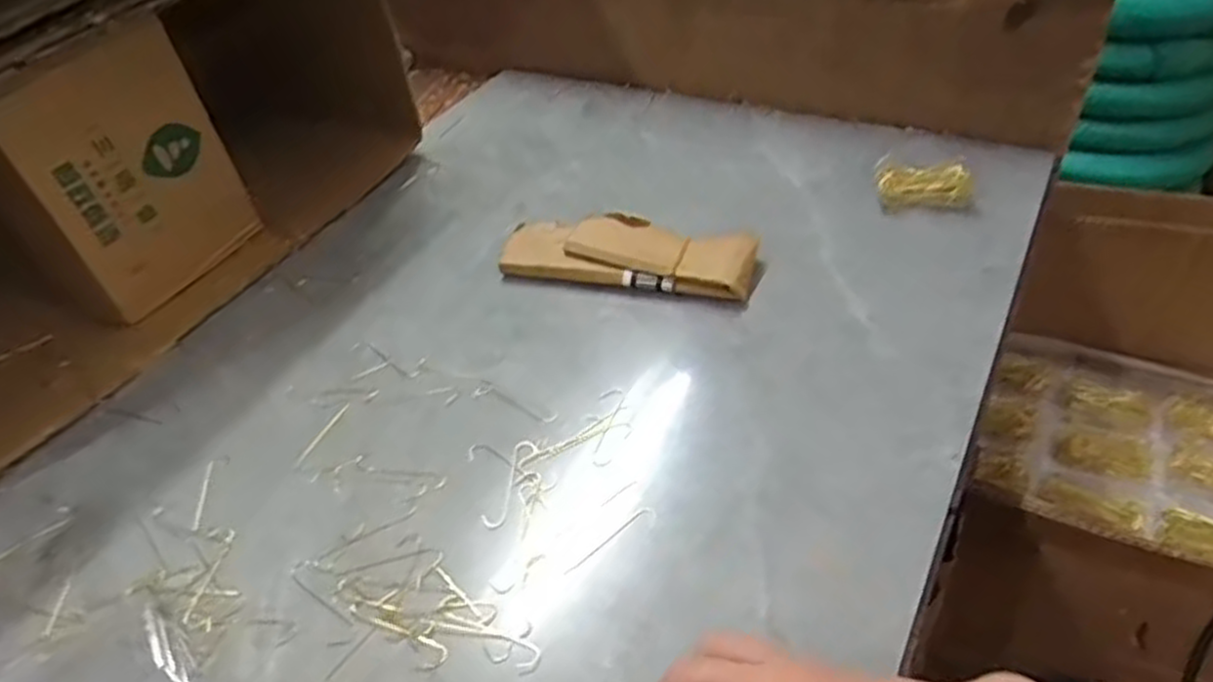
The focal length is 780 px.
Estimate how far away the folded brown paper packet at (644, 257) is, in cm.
61.4
